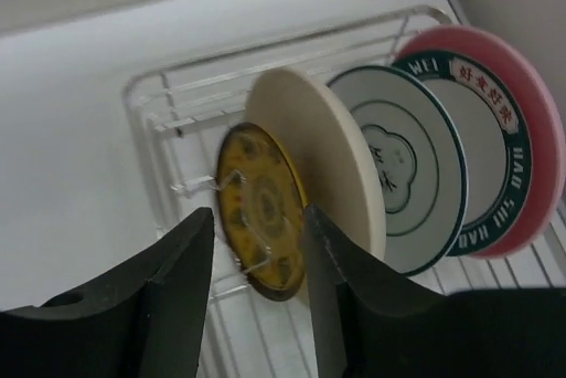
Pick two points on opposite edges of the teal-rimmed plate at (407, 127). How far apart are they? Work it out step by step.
True span ≈ 15.2 cm
Edge pixels: (380, 67), (440, 256)
Span in the image = √((440 − 380)² + (256 − 67)²) = 198 px
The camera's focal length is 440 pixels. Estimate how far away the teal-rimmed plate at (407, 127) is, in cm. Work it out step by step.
Depth = focal length × true span ÷ span in the image = 440 × 15.2 ÷ 198 = 33.8 cm
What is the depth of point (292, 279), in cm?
34.5
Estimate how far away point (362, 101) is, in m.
0.371
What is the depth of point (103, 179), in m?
0.433
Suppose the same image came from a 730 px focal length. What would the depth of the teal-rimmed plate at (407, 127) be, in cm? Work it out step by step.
Depth = focal length × true span ÷ span in the image = 730 × 15.2 ÷ 198 = 56.0 cm
